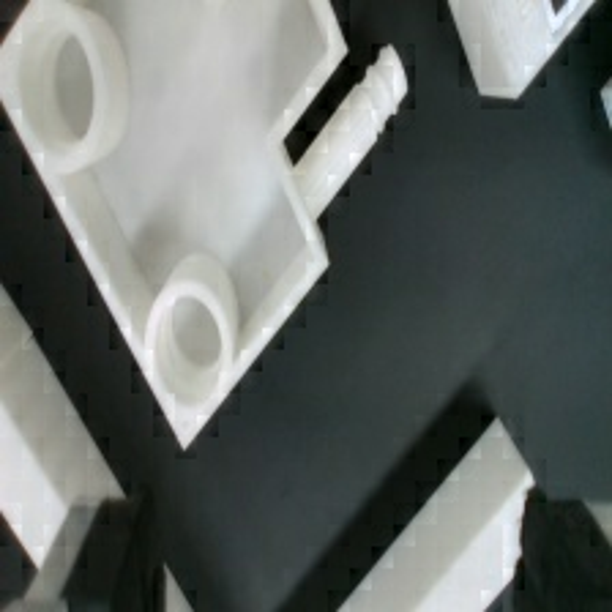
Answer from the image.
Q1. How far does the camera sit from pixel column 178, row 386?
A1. 17.4 centimetres

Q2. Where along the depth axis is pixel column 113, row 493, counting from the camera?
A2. 19.4 centimetres

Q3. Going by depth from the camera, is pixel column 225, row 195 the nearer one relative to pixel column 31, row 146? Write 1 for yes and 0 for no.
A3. 0

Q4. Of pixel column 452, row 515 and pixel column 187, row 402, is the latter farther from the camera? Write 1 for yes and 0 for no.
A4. 0

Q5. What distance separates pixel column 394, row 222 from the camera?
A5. 18.9 centimetres

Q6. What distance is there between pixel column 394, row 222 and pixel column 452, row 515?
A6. 7.9 centimetres

